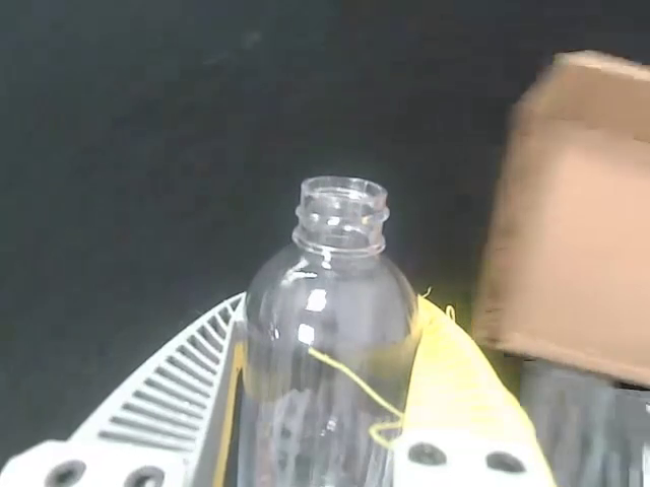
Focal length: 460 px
**Question:** Estimate how far the point at x=63, y=28 lies from the point at x=93, y=380 in the physical scene. (in centimetres)
**Answer:** 22.7

**Question:** Which of the point at x=93, y=380 and the point at x=457, y=385 is at the front, depth-wise?
**Answer:** point at x=457, y=385

**Question:** What's the distance to the point at x=236, y=92 from the camera position (centimetres)?
**Answer:** 29.2

**Question:** distance from camera to the point at x=128, y=88 (centimetres)?
**Answer:** 29.5

**Question:** Does the point at x=63, y=28 fall at a range of less than 40cm from the camera? Return a boolean.
**Answer:** True

**Question:** Seen from the camera, which is farther off, the point at x=532, y=322 or the point at x=479, y=389?
**Answer:** point at x=532, y=322

**Question:** Measure how far the point at x=479, y=389 and the point at x=532, y=322 are from each other. (in centimetres)
**Answer:** 18.0

